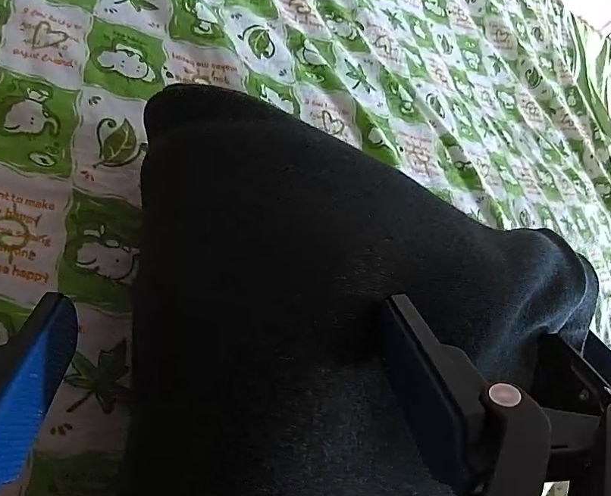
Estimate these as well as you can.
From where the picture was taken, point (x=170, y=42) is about 20.9 cm away.
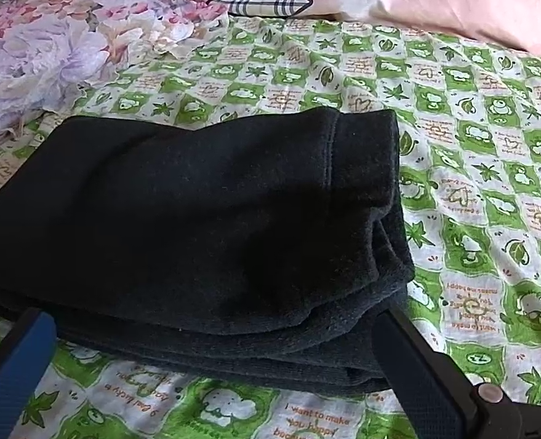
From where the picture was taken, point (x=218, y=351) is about 14.4 cm away.
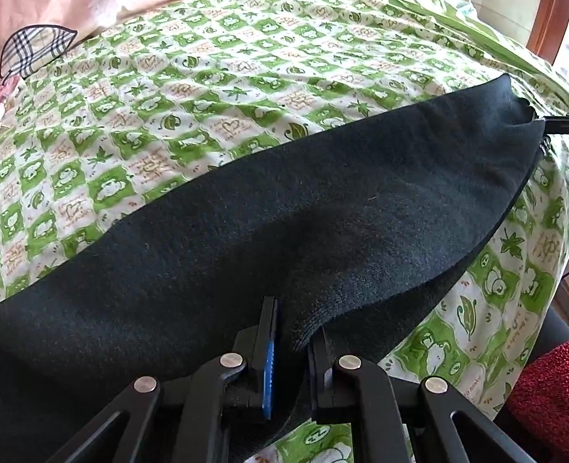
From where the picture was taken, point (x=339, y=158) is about 18.0 cm away.
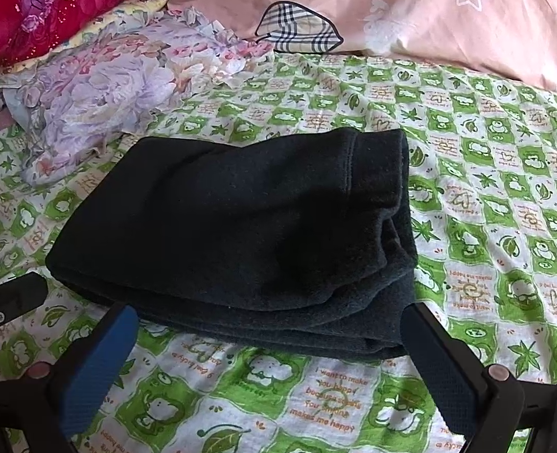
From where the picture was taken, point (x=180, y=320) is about 17.5 cm away.
